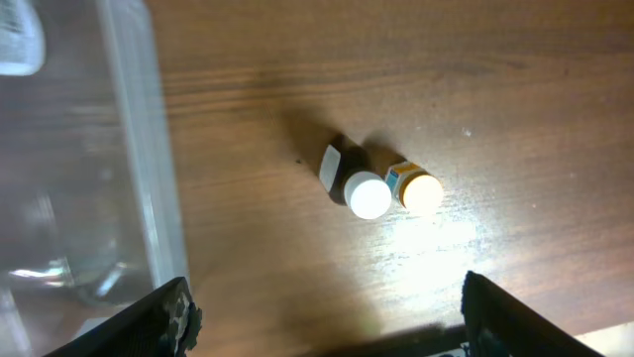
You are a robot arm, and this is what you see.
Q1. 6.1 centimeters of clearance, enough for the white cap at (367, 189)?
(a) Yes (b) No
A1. (a) Yes

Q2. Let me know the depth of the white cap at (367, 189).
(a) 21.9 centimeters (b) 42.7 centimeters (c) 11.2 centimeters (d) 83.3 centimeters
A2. (a) 21.9 centimeters

